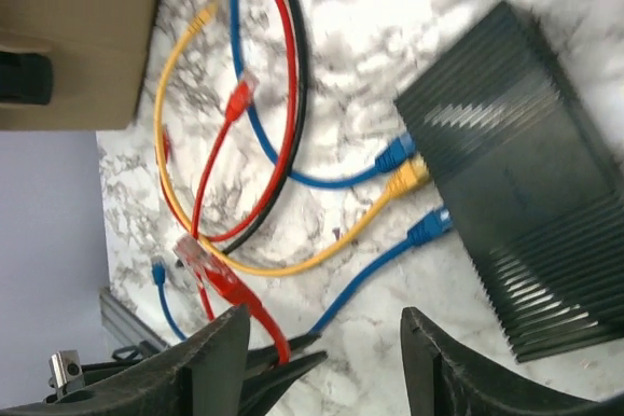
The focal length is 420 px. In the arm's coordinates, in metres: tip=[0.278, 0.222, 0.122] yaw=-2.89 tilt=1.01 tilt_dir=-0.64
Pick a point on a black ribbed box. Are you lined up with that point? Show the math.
Black ribbed box: pixel (577, 272)
Going straight down, the gripper lands at: (476, 275)
Offset right in the image ≈ 0.057 m
Offset up in the image ≈ 0.011 m
Image right, in the arm's axes = (cos(yaw), sin(yaw)) = (cos(-2.89), sin(-2.89)) = (-0.969, -0.249)
Image up, in the arm's axes = (-sin(yaw), cos(yaw)) = (0.249, -0.969)
Move = offset right × image right + offset up × image up = 0.057 × (-0.969, -0.249) + 0.011 × (0.249, -0.969) = (-0.052, -0.025) m
New position = tip + move = (0.278, 0.222) + (-0.052, -0.025) = (0.226, 0.197) m
Distance to move = √((-0.052)² + (-0.025)²) = 0.058 m
Lined up (within 0.02 m)? 0.058 ≥ 0.02, so no
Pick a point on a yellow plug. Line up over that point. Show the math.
Yellow plug: pixel (411, 175)
Going straight down, the gripper lands at: (476, 275)
Offset right in the image ≈ -0.028 m
Offset up in the image ≈ 0.053 m
Image right, in the arm's axes = (cos(yaw), sin(yaw)) = (cos(-2.89), sin(-2.89)) = (-0.969, -0.249)
Image up, in the arm's axes = (-sin(yaw), cos(yaw)) = (0.249, -0.969)
Move = offset right × image right + offset up × image up = -0.028 × (-0.969, -0.249) + 0.053 × (0.249, -0.969) = (0.040, -0.044) m
New position = tip + move = (0.278, 0.222) + (0.040, -0.044) = (0.318, 0.178) m
Distance to move = √(0.040² + (-0.044)²) = 0.059 m
Lined up before the move (within 0.02 m)? 0.059 ≥ 0.02, so no
